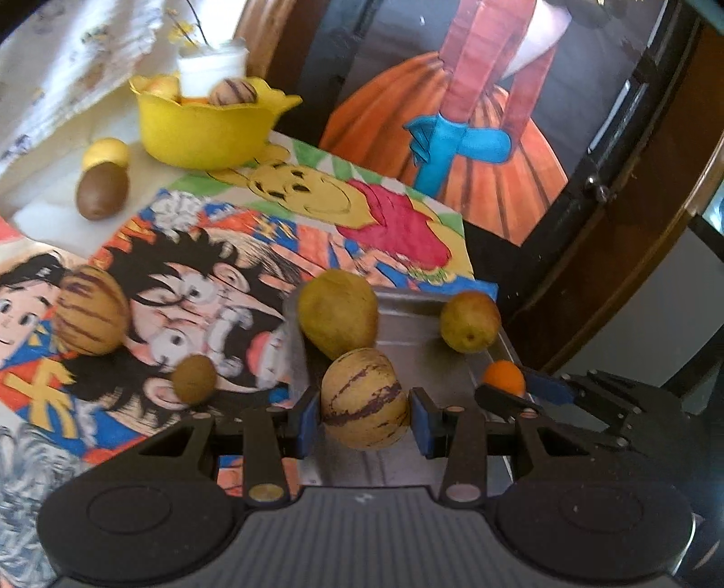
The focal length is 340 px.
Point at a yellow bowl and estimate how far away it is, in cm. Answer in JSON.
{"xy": [192, 135], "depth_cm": 28.4}
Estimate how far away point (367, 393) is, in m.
0.130
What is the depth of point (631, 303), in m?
0.574
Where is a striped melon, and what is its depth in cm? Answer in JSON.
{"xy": [365, 413], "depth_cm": 12.8}
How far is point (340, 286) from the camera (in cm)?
21.7
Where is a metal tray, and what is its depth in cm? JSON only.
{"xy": [408, 334], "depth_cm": 28.3}
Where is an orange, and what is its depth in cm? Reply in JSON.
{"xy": [501, 374], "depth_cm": 23.8}
